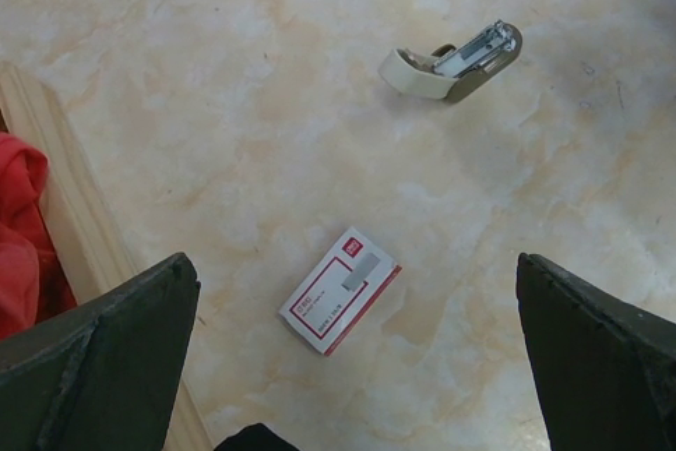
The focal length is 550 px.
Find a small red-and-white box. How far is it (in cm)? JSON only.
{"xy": [354, 274], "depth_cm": 32.1}
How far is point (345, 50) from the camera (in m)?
0.377
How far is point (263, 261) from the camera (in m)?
0.346
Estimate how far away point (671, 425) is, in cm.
7.5
